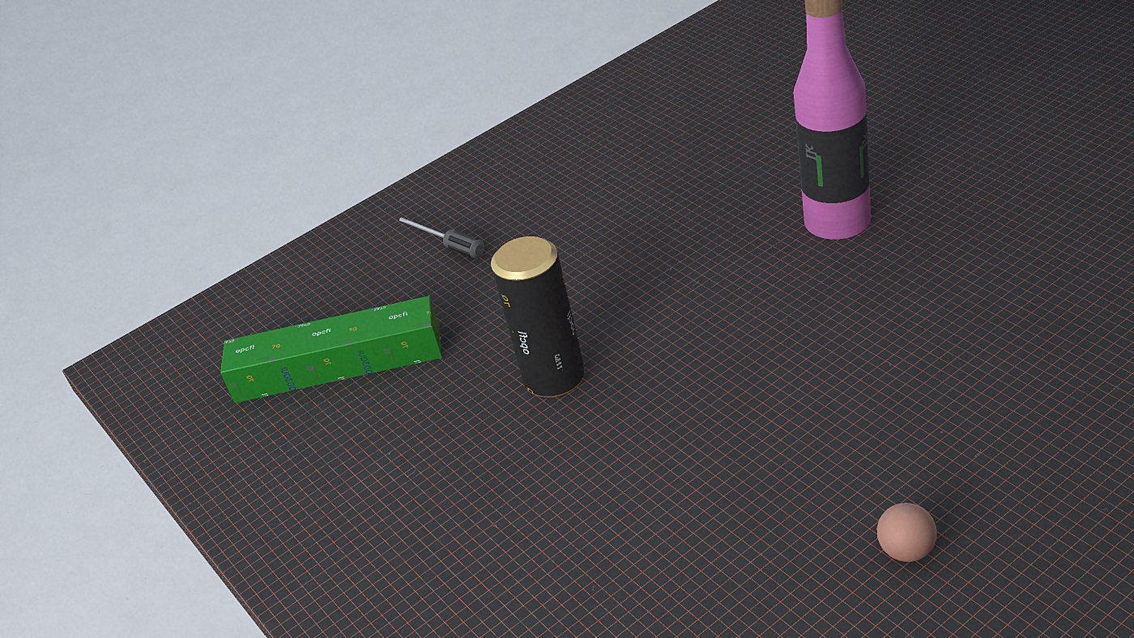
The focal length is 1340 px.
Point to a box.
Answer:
[331,349]

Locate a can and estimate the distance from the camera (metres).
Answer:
[539,316], 1.052 metres

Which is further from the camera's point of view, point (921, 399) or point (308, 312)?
point (308, 312)

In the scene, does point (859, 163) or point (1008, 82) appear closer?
point (859, 163)

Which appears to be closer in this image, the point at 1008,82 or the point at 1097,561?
the point at 1097,561

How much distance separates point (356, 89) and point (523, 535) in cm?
211.8

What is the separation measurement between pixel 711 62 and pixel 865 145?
14.23 inches

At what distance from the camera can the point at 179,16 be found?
343.2 centimetres

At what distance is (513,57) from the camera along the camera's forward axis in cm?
294.9

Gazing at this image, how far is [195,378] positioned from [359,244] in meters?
0.22

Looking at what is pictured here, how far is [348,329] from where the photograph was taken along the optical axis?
3.839 feet

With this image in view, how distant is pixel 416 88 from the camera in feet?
9.58

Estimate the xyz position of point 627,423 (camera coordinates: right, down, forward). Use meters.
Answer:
(0.048, 0.084, 1.074)

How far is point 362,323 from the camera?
117.4 cm

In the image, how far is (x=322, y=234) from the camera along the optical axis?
4.461ft

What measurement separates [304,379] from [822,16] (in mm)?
535

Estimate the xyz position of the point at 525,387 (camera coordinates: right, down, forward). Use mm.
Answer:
(-35, 57, 1123)

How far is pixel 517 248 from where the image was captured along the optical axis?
3.452 ft

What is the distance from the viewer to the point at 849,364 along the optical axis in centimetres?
108.0
